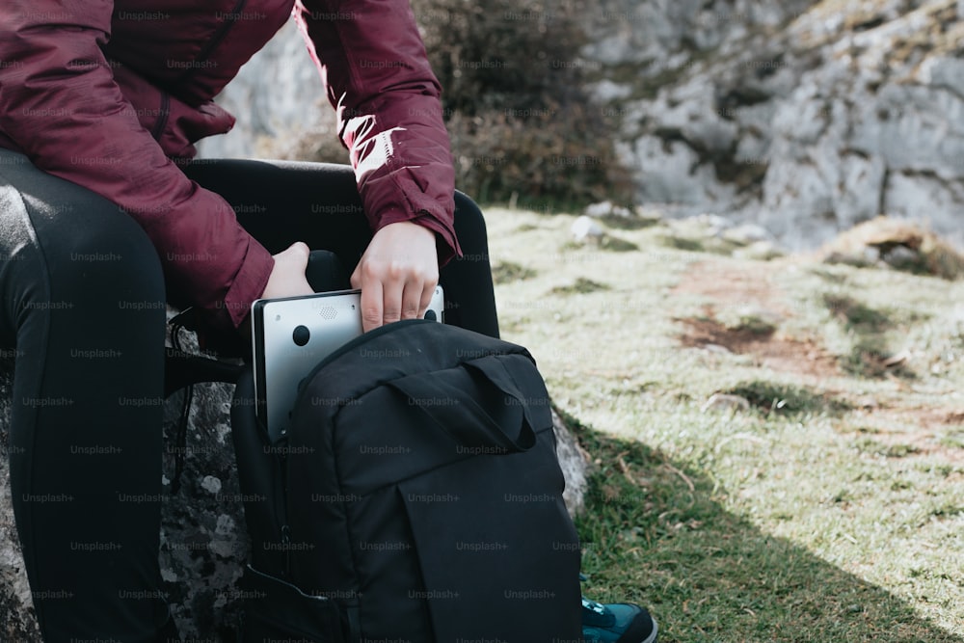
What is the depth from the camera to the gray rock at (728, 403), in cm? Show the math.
Opposite edges: (701, 406), (750, 407)
Actual span across the view ≈ 18.1 cm
Apparent span = sqrt((750 - 701)^2 + (407 - 406)^2) = 49 px
Focal length ≈ 790 px
Distance from the camera = focal length * actual span / apparent span = 790 * 18.1 / 49 = 291.8 cm
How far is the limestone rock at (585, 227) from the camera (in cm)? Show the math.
Opposite edges: (570, 230), (604, 230)
Actual span across the view ≈ 26.4 cm
Apparent span = 604 - 570 = 34 px
Distance from the camera = focal length * actual span / apparent span = 790 * 26.4 / 34 = 613.4 cm
